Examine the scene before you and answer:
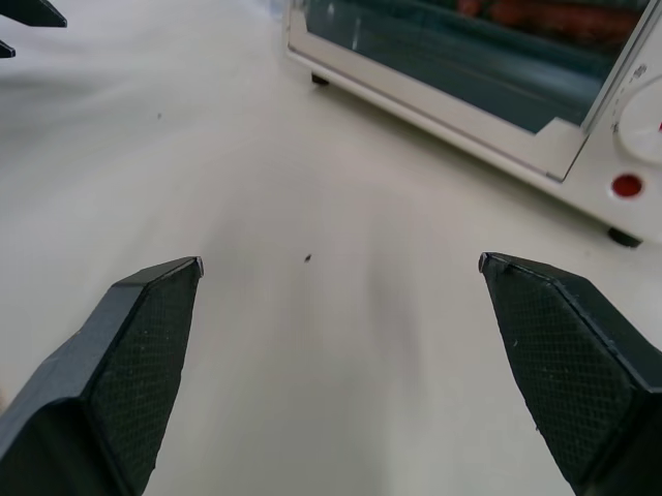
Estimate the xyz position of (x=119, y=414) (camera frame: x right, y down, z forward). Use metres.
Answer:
(-0.032, 0.026, 0.062)

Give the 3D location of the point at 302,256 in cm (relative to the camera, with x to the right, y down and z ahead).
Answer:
(-1.2, 0.5, 21.4)

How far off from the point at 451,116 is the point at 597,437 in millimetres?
236

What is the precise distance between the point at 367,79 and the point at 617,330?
0.897ft

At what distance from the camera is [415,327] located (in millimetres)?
184

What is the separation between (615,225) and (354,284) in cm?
15.0

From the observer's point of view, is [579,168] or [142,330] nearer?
[142,330]

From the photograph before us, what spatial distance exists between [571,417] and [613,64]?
0.687ft

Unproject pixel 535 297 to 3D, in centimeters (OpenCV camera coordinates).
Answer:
(4.1, 1.0, 8.0)

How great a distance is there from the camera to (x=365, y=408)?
15.5 cm

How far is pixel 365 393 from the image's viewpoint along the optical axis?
159 millimetres

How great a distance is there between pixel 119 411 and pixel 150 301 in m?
0.02

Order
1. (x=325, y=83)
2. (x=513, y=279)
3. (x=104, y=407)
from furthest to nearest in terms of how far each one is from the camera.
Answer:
(x=325, y=83) → (x=513, y=279) → (x=104, y=407)

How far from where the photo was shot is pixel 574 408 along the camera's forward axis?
6.8 cm

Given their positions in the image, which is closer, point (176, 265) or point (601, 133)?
point (176, 265)

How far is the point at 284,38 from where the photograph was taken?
1.133ft

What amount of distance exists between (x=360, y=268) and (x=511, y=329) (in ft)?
0.41

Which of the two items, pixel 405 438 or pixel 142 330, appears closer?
pixel 142 330

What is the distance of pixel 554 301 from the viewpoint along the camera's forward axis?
7.4 cm

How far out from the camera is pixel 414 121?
282 mm

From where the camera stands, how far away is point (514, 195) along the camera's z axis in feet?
0.91

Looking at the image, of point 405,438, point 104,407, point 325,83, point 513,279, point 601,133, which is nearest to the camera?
point 104,407

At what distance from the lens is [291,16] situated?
33.9 centimetres
